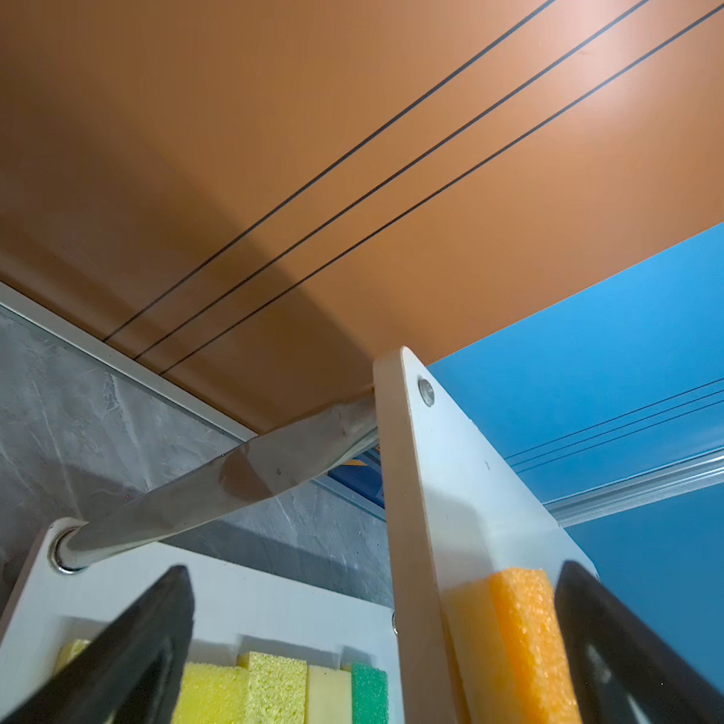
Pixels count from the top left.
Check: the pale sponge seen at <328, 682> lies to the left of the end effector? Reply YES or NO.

YES

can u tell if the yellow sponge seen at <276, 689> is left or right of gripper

left

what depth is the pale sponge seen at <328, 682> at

0.411 m

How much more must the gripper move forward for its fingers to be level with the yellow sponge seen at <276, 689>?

0.140 m

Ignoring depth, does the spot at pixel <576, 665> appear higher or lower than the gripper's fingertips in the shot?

lower

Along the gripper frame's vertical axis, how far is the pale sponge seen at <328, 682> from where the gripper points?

down: 0.373 m

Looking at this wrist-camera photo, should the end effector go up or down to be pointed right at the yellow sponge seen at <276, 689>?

down

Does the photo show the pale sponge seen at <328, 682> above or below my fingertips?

below

